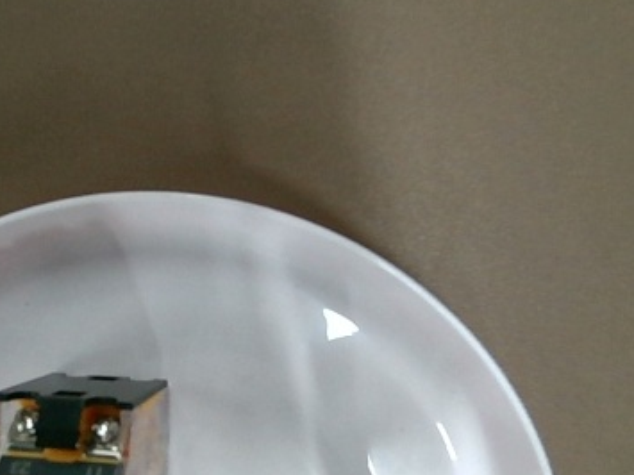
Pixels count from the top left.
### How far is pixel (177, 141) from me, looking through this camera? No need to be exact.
approximately 16 cm

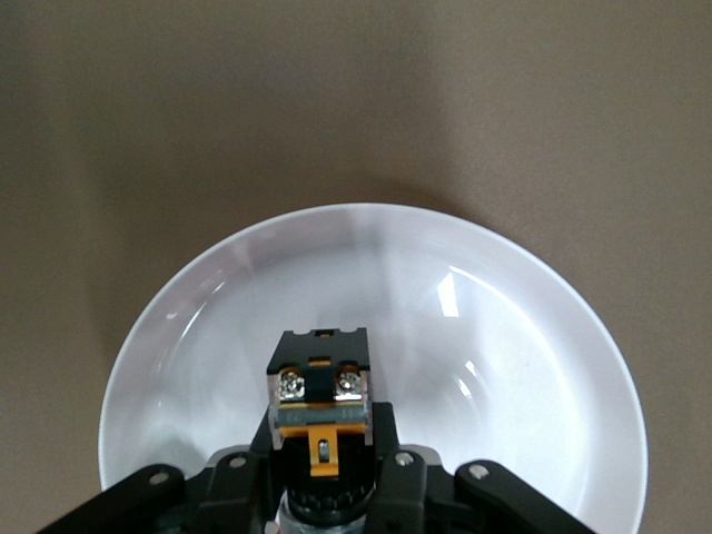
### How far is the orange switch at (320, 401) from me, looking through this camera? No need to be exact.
approximately 12 cm

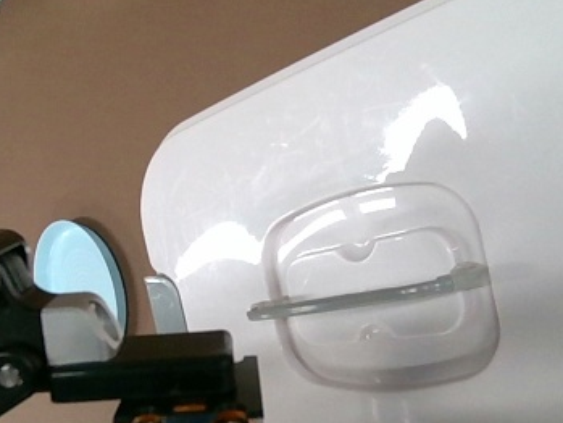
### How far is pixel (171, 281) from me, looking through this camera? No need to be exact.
approximately 38 cm

